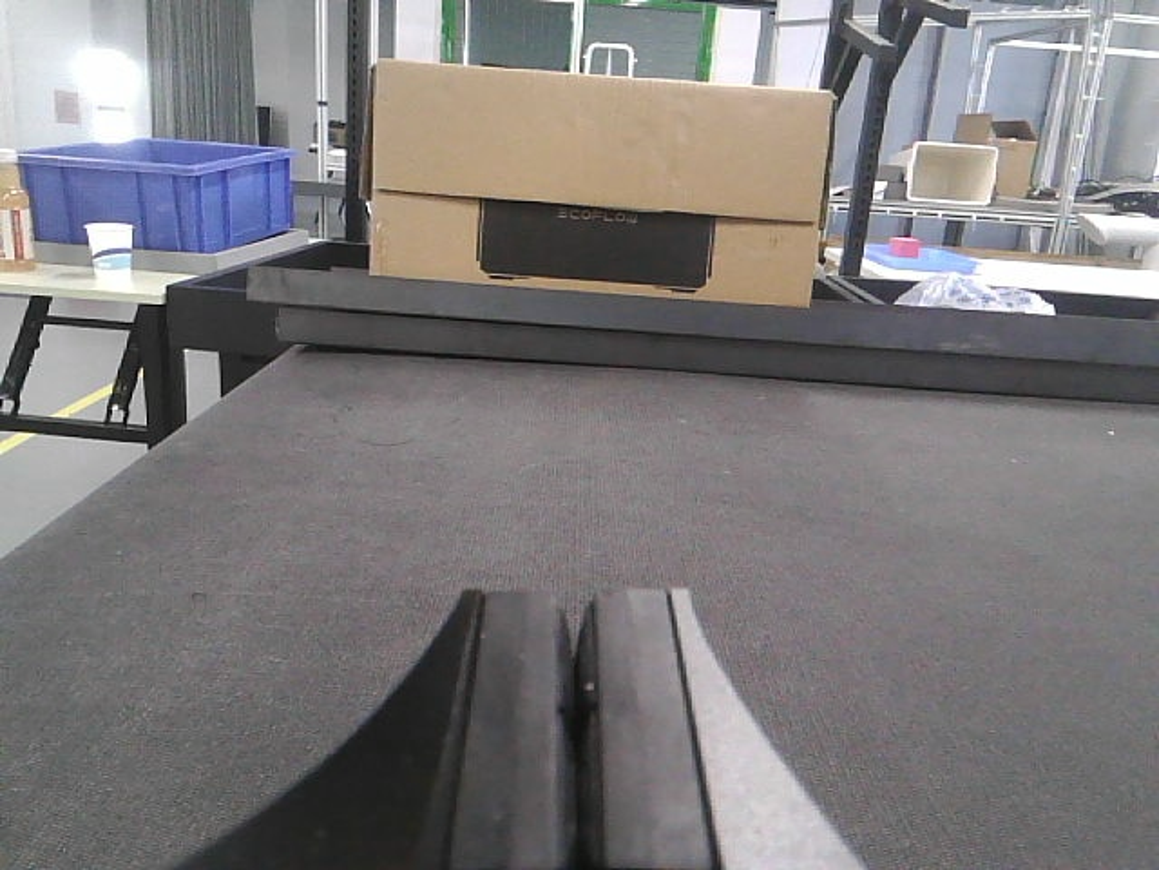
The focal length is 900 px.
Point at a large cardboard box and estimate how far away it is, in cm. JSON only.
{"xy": [598, 182], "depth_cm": 88.5}
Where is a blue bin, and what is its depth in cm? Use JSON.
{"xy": [154, 191], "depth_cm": 139.2}
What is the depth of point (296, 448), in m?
0.65
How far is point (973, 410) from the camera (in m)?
0.85
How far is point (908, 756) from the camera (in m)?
0.36
